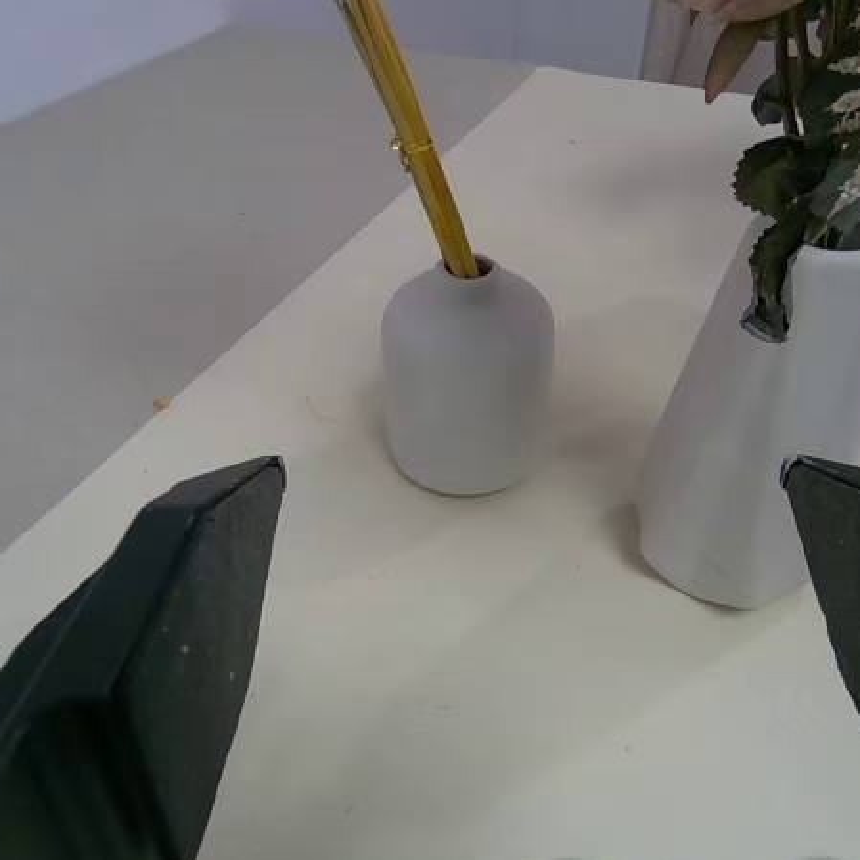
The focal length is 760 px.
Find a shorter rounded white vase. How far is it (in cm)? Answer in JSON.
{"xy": [466, 339], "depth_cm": 24.8}
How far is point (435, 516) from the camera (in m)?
0.296
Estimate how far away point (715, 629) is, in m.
0.255
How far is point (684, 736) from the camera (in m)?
0.228
